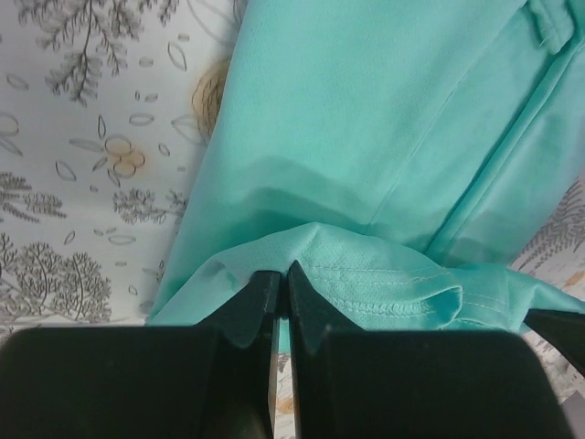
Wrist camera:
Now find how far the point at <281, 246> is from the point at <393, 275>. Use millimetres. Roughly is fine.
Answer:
65 mm
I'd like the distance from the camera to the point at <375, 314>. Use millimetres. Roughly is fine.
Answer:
170 mm
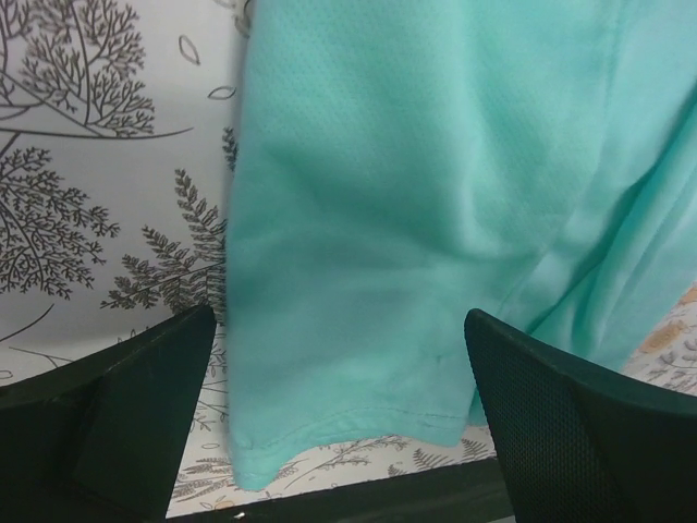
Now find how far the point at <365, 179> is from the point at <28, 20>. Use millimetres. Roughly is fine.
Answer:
89 mm
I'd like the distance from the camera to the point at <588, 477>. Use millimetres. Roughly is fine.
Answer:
74 mm
